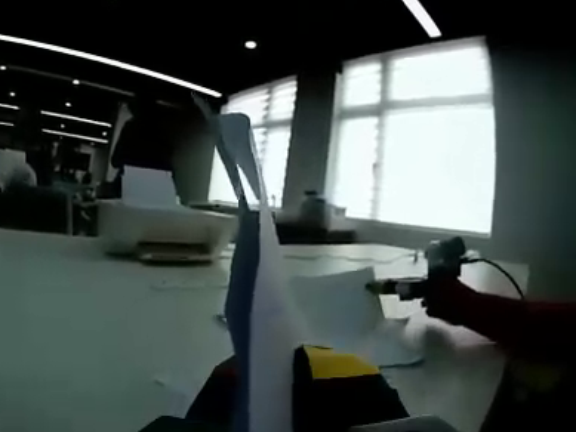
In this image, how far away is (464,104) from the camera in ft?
7.60

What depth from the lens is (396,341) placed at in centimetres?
44.8

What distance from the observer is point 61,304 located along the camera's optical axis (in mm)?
376

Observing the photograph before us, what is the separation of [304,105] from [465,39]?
2.03m

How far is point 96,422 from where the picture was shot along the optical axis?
0.17 m

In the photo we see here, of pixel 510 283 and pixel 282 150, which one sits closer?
pixel 510 283

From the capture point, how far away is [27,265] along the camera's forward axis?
1.598 ft

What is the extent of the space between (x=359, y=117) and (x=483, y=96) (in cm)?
133.6

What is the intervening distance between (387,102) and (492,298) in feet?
9.28

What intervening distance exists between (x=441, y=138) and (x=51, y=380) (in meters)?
2.90

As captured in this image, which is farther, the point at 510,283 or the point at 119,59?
the point at 119,59

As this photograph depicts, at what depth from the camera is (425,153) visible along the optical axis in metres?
2.59

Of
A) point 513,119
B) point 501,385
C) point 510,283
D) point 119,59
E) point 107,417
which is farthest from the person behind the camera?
point 119,59

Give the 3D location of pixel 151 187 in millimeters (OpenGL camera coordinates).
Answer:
(-514, 105, -1100)

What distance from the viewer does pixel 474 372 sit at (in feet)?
1.06

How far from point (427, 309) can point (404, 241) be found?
7.568 ft

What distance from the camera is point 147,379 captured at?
0.26 metres

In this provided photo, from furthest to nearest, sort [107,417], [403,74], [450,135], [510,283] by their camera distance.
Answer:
[403,74]
[450,135]
[510,283]
[107,417]

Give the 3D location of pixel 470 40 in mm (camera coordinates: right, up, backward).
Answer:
(1729, 1631, -2235)

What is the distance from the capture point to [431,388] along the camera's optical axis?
294mm

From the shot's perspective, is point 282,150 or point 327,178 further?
point 282,150

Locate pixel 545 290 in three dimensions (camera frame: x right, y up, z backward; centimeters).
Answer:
(194.9, -59.8, -171.9)

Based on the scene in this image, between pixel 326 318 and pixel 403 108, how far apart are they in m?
2.76
